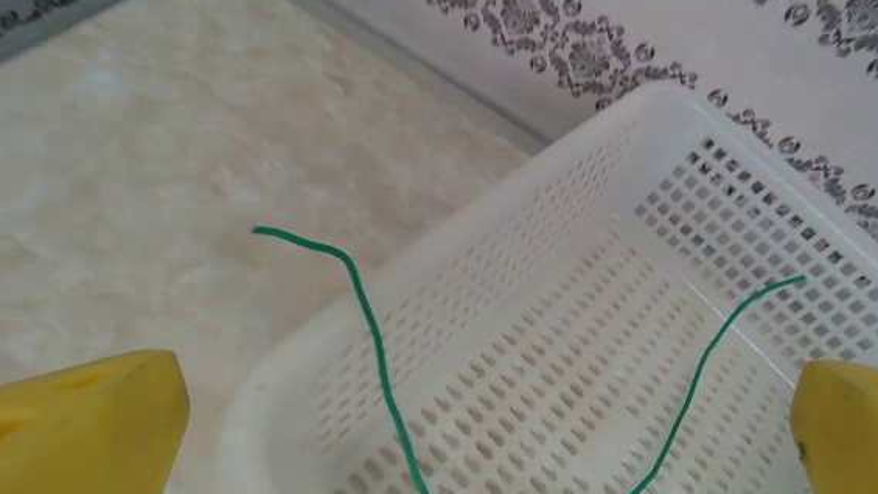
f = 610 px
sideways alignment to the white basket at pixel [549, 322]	1.4 inches to the right
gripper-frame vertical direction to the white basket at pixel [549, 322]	down
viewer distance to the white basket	14.7 inches
